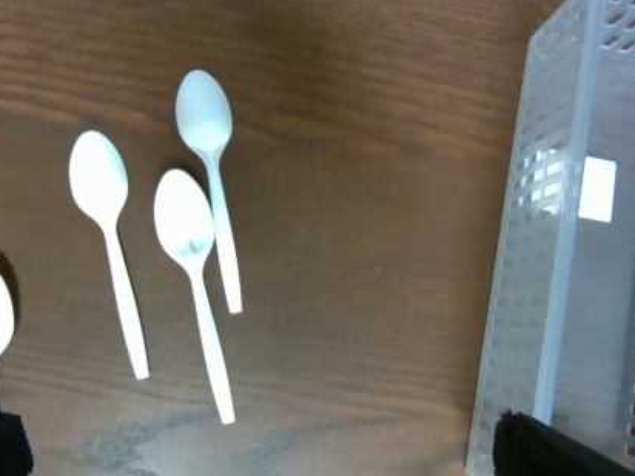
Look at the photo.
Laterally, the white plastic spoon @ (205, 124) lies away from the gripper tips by 0.03 metres left.
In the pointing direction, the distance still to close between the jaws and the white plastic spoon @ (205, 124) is 0.27 metres.
